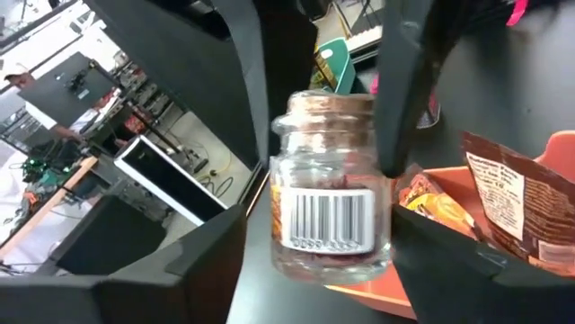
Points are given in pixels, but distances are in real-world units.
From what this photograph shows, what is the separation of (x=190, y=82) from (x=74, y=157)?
75.45 inches

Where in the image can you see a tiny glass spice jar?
[328,193]

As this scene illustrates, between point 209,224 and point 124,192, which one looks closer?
point 209,224

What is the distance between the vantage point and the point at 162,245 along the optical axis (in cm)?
249.0

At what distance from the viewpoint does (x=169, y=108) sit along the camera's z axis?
432.0 centimetres

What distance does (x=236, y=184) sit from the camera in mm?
2449

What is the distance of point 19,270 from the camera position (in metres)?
2.163

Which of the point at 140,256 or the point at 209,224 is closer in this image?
the point at 209,224

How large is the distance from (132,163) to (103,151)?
2.017m

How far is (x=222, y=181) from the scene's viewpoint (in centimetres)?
264.0

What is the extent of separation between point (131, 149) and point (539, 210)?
1317mm

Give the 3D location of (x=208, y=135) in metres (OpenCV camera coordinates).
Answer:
(-1.031, -0.371, 3.710)

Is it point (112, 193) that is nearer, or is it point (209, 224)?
point (209, 224)

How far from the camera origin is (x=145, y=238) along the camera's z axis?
2416 millimetres

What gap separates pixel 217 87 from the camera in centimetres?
169.2

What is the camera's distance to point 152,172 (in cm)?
126.0

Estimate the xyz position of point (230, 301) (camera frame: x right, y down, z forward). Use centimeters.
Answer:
(-1.8, 4.2, 8.8)
